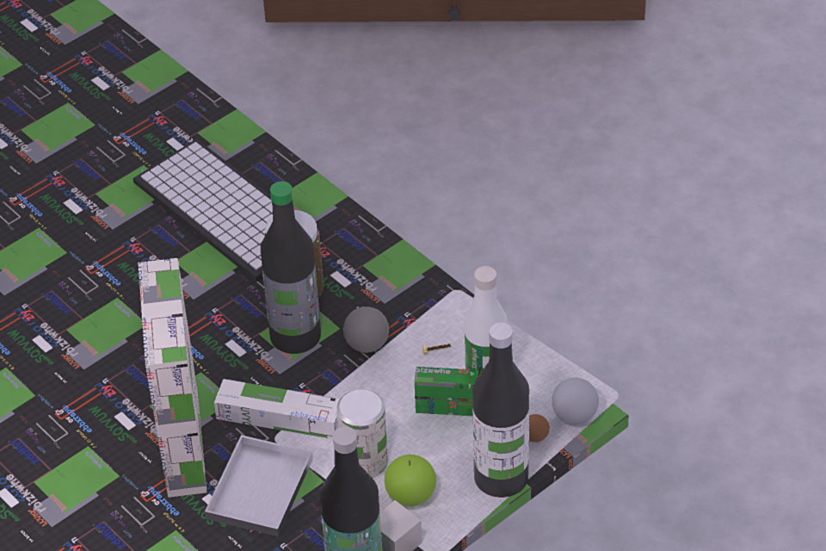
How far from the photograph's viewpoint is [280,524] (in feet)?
10.388

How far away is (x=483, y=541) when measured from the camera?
4.099 meters

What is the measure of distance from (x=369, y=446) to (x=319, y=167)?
5.451ft

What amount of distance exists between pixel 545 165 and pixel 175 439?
1.784 meters

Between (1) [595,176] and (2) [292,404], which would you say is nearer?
(2) [292,404]

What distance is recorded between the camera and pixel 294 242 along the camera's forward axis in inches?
128.01

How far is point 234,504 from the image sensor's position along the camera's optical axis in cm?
320.4

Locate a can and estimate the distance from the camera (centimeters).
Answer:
[367,427], 314.9 centimeters

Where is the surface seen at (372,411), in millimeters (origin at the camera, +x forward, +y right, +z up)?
(3157, -55, -185)

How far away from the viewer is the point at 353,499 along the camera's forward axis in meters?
2.945

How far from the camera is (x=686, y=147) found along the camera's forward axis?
4.779 meters

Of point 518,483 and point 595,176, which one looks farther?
point 595,176

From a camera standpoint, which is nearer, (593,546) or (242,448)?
(242,448)

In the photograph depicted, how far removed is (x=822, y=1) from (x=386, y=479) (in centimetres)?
230.9

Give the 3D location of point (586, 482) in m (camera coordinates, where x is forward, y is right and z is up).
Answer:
(4.184, 0.313, -0.374)

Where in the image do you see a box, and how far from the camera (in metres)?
(171, 377), 3.041 metres

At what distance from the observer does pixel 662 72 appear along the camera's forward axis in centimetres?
494.0

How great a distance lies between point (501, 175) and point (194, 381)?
158.5 centimetres

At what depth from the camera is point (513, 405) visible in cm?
306.7
